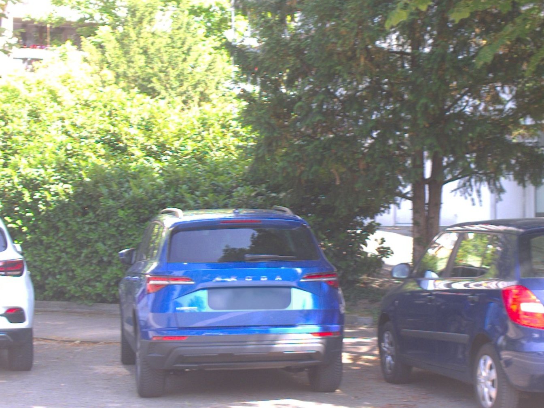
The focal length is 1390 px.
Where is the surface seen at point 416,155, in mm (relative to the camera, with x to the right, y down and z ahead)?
(1877, -630, 18076)

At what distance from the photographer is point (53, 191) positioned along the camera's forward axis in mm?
20700

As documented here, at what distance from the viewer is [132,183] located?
20.3 metres

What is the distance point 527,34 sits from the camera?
14723 mm

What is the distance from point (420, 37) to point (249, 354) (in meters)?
6.02

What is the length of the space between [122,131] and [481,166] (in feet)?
29.4

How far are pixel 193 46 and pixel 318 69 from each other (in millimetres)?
28165

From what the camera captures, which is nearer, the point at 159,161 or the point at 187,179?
the point at 187,179

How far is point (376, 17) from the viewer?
15.2 metres

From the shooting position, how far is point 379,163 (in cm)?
1806

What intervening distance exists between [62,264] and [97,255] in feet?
2.22

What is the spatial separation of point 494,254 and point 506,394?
114 centimetres

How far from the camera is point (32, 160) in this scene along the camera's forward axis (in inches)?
842

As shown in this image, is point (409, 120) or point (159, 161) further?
point (159, 161)

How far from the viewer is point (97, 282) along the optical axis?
2030 centimetres

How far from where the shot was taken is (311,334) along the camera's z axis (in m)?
11.3

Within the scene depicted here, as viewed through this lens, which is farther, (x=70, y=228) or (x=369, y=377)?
(x=70, y=228)

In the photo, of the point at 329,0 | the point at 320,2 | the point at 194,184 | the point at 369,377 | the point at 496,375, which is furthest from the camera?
the point at 194,184

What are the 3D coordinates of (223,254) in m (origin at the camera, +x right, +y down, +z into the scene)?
(-0.40, 0.42, 11.39)

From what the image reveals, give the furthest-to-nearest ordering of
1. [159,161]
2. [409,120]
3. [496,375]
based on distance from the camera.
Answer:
[159,161], [409,120], [496,375]

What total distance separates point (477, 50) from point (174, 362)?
6.14m

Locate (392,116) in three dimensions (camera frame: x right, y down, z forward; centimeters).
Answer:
(142, -102, 1641)

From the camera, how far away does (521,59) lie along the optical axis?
55.4ft
